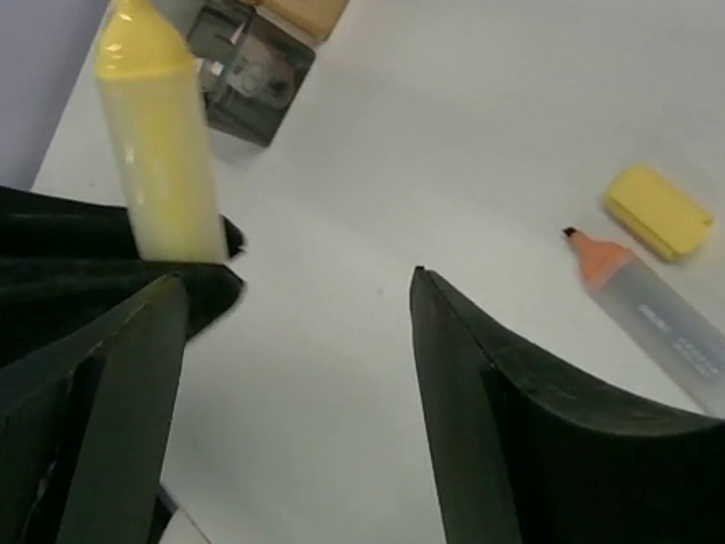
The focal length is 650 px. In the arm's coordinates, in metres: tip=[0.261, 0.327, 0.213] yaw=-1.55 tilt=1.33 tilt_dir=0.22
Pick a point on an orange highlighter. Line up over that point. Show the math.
Orange highlighter: pixel (666, 326)
Where the gripper would land: (573, 368)
Offset right in the picture ≈ 0.043 m
Offset up in the picture ≈ 0.011 m
Picture right, in the arm's axes = (cos(yaw), sin(yaw)) = (cos(-1.55), sin(-1.55)) = (0.021, -1.000)
Picture up, in the arm's axes = (-sin(yaw), cos(yaw)) = (1.000, 0.021)
Move = offset right * picture right + offset up * picture up = 0.043 * (0.021, -1.000) + 0.011 * (1.000, 0.021) = (0.012, -0.043) m
New position = tip + move = (0.261, 0.327) + (0.012, -0.043) = (0.273, 0.284) m
Distance to move = sqrt(0.012^2 + (-0.043)^2) = 0.045 m
Lined up to begin with (within 0.02 m)? 0.045 >= 0.02, so no
